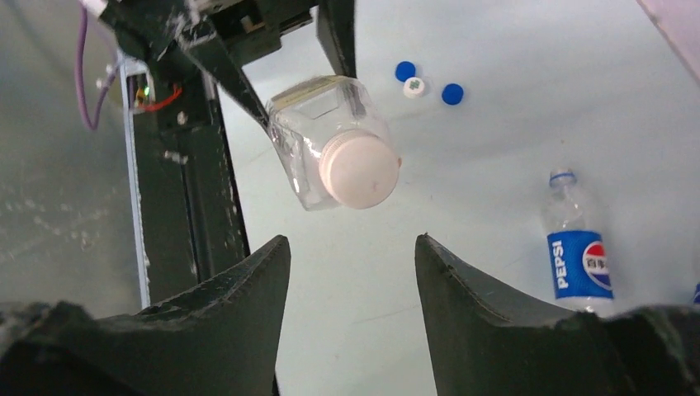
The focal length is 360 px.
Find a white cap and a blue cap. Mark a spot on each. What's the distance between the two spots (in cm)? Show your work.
White cap: at (358, 162), depth ≈ 17.8 cm
Blue cap: at (404, 72), depth ≈ 52.8 cm
Difference across the image ≈ 18.6 cm
Depth difference = 52.8 - 17.8 = 35.0 cm
Straight-line distance = √(difference across the image² + depth difference²) = √(18.6² + 35.0²) = 39.6 cm
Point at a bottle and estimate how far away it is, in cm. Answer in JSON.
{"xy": [569, 214], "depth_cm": 43.5}
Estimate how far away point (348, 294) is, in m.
0.430
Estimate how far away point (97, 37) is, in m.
0.549
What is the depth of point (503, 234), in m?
0.455
